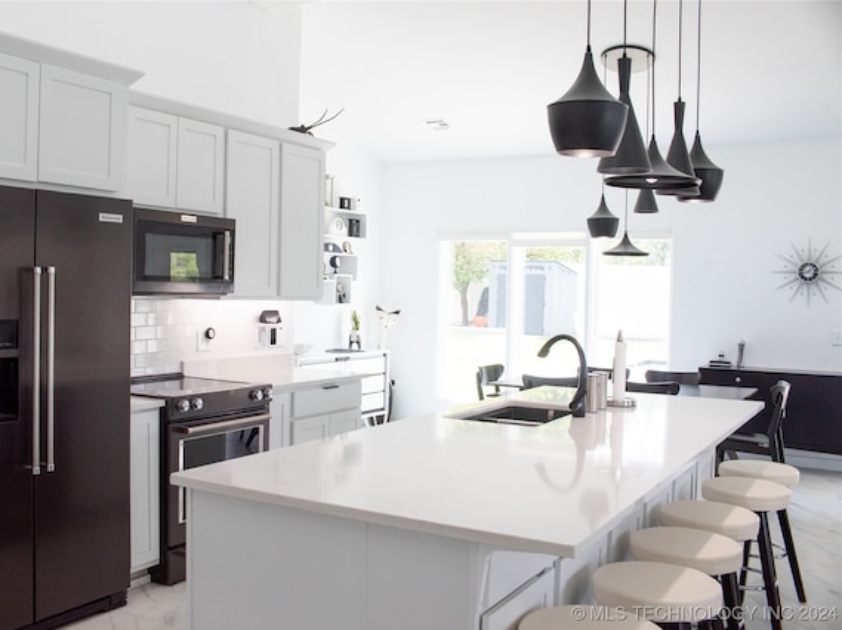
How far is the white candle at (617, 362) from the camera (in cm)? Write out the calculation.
Edge pixels: (620, 330), (618, 403)
Physical size ~ 34.1 cm
Size in the image = sqrt((620 - 618)**2 + (403 - 330)**2) = 73 px
Focal length ~ 800 px
Distance from the camera = focal length * physical size / size in the image = 800 * 34.1 / 73 = 373.7 cm
